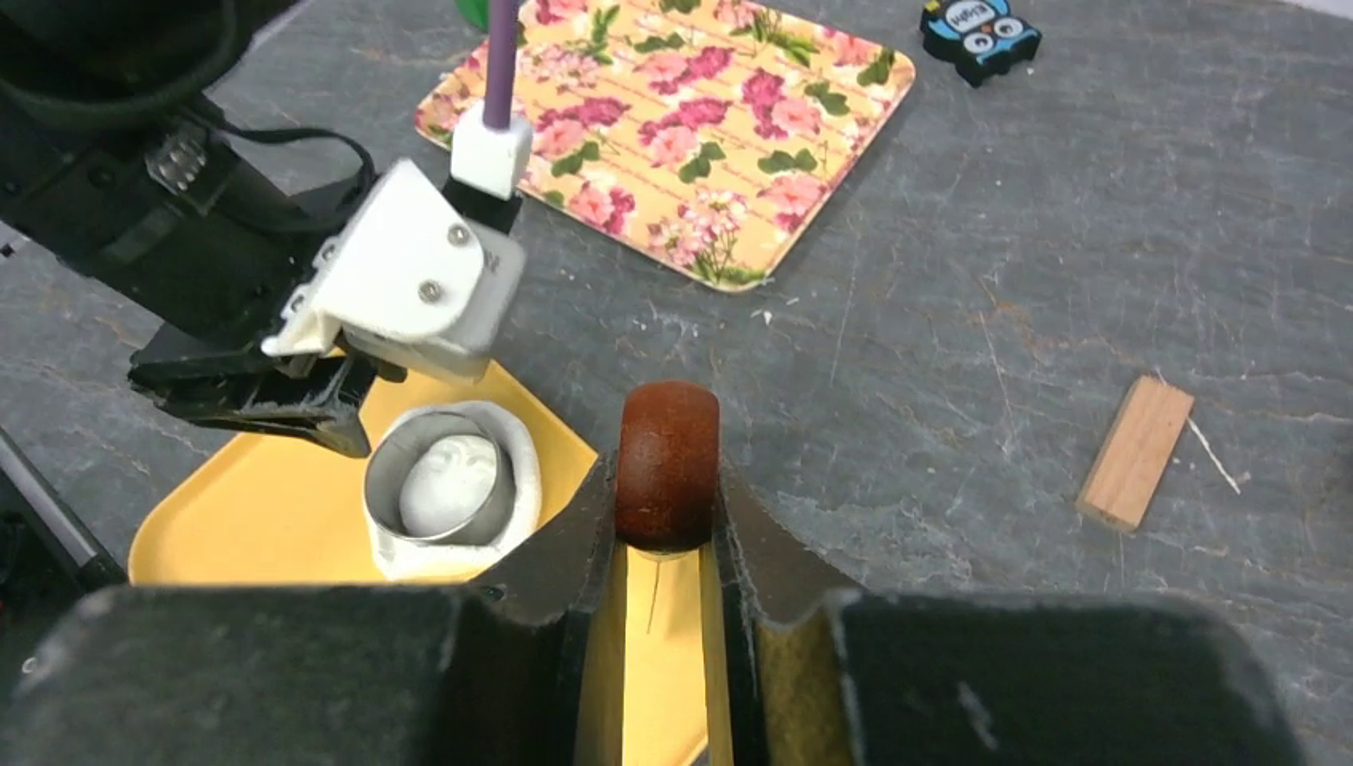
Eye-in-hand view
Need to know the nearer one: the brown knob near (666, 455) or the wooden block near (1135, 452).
The brown knob
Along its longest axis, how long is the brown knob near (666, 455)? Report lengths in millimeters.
27 mm
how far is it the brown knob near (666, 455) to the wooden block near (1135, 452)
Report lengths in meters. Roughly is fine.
0.30 m
